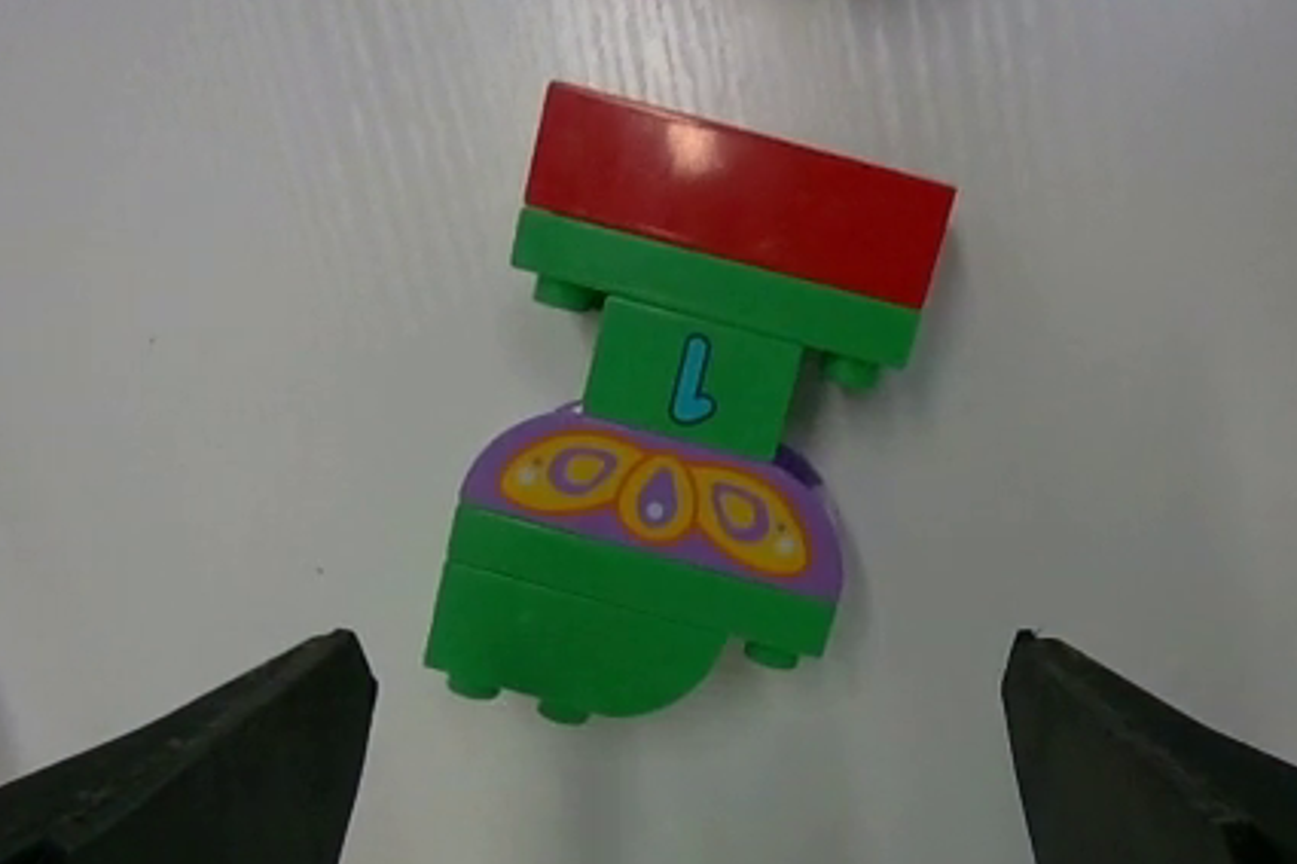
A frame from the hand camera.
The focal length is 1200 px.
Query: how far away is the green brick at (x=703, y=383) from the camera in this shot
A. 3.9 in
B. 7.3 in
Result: B
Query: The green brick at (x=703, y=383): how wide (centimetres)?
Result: 1.8 cm
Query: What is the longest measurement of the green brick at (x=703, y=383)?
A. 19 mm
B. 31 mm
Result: B
